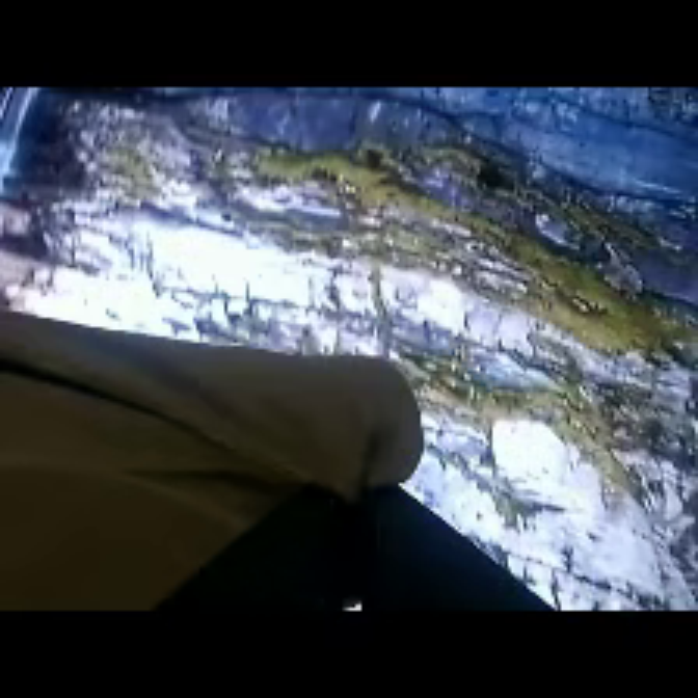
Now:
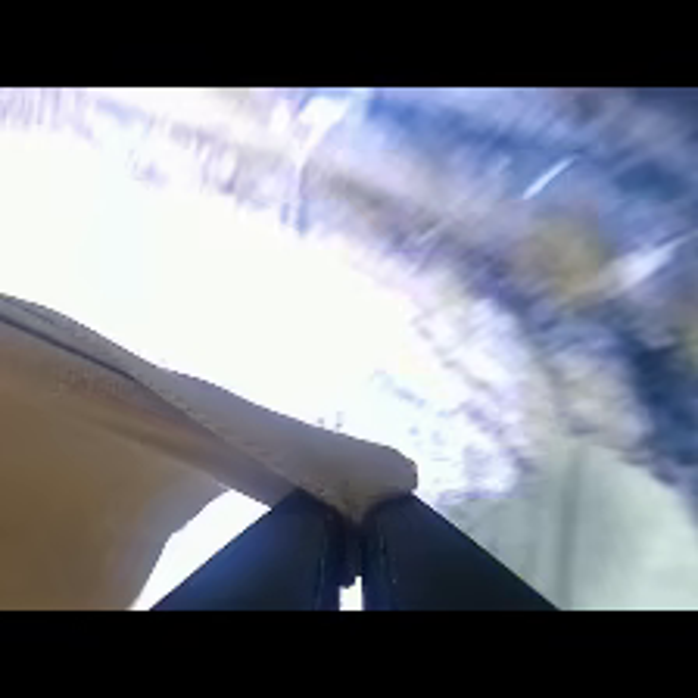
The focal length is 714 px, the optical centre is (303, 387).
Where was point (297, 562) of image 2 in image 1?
on the gripper
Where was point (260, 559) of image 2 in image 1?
on the gripper
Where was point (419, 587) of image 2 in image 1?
on the gripper
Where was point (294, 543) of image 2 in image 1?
on the gripper
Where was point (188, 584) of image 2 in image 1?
on the gripper
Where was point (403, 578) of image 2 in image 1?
on the gripper
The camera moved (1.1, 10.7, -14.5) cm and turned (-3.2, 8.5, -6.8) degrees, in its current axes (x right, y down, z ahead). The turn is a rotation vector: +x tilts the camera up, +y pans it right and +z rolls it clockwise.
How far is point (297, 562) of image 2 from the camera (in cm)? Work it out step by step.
In image 1: it moves with the camera, so can't triangulate
Estimated depth: about 11.2 cm
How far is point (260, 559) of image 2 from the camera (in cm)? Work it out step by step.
In image 1: it moves with the camera, so can't triangulate
Estimated depth: about 11.3 cm
